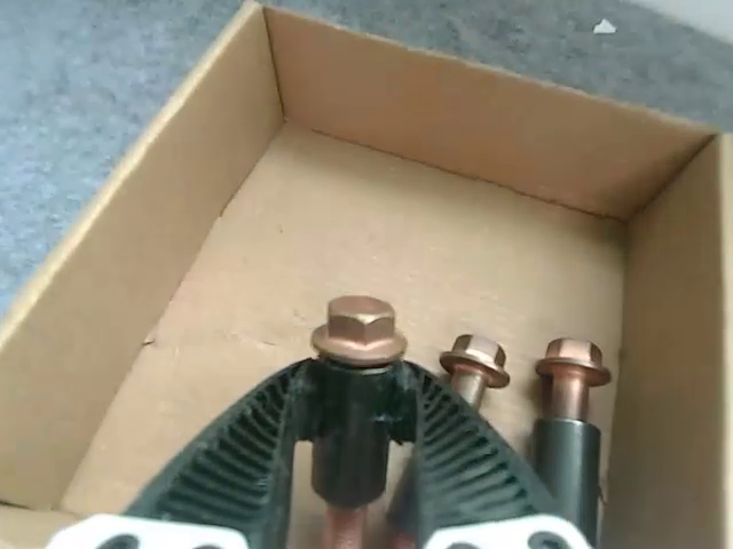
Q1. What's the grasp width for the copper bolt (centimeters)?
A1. 1.8 centimetres

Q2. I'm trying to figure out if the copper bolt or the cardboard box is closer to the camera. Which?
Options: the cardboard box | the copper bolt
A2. the copper bolt

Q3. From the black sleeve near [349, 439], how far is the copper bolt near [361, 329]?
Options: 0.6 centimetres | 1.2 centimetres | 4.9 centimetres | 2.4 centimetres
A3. 2.4 centimetres

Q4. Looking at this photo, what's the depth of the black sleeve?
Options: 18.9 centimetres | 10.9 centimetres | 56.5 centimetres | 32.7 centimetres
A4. 10.9 centimetres

